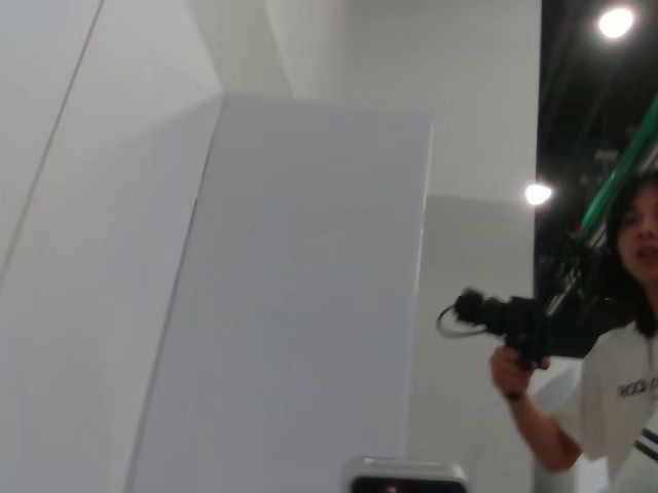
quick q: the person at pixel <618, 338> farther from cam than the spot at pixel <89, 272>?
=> Yes
